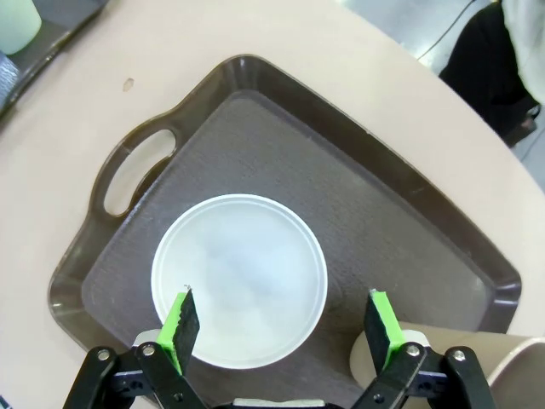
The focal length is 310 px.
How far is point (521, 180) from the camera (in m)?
0.31
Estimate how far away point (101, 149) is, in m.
0.24
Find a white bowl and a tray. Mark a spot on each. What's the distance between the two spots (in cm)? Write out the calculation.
White bowl: at (250, 260), depth ≈ 23.3 cm
Tray: at (254, 132), depth ≈ 26.4 cm
Gap in the image plane ≈ 10.6 cm
Depth gap = 26.4 - 23.3 = 3.1 cm
Straight-line distance = sqrt(gap in the image plane^2 + depth gap^2) = sqrt(10.6^2 + 3.1^2) = 11.0 cm
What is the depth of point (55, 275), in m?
0.20
